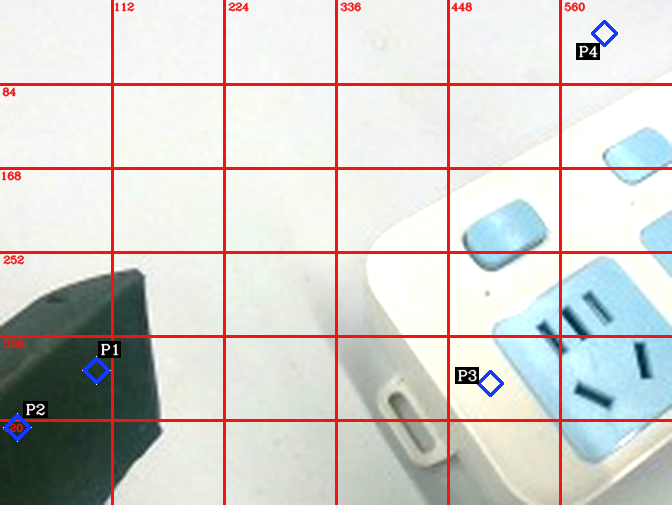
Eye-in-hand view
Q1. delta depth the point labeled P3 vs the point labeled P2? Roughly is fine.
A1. 67 mm

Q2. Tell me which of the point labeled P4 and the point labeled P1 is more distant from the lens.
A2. the point labeled P4

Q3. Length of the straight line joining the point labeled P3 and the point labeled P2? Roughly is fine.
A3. 91 mm

